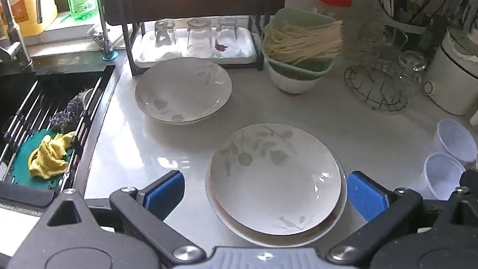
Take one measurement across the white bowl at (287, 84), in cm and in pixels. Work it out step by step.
Actual size: about 8.8 cm
Edges: (269, 75), (312, 87)
Size in the image = sqrt((312 - 269)^2 + (87 - 75)^2) = 45 px
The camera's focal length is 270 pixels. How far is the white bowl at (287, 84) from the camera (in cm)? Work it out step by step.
Depth = focal length * actual size / size in the image = 270 * 8.8 / 45 = 52.8 cm
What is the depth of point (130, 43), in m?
0.485
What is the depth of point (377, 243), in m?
0.064
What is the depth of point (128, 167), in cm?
37.9
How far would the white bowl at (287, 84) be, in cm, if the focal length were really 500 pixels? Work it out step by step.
Depth = focal length * actual size / size in the image = 500 * 8.8 / 45 = 97.8 cm
